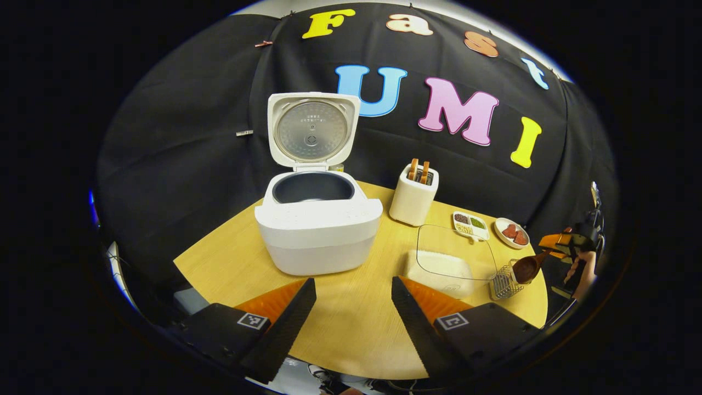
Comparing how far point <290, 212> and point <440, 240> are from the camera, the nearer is point <290, 212>.
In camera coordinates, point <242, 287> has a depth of twenty-nine centimetres.
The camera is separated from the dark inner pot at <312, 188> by fifty centimetres.
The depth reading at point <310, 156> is forty-eight centimetres.
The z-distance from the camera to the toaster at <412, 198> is forty-nine centimetres.
